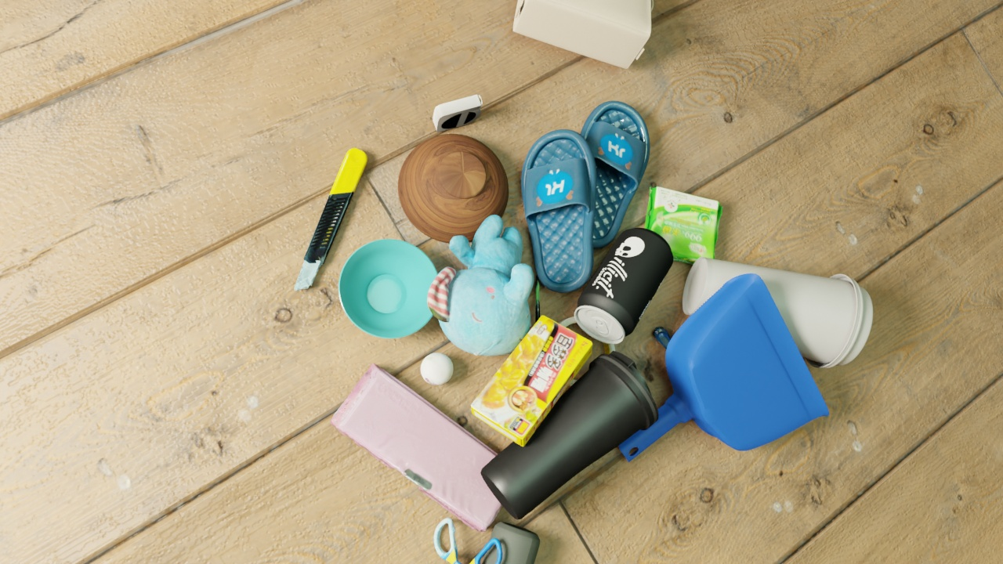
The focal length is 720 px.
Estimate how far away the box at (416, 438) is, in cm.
87.4
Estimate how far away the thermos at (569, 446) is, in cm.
86.2
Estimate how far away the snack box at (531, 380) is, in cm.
85.4
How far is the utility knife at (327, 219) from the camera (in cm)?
89.6
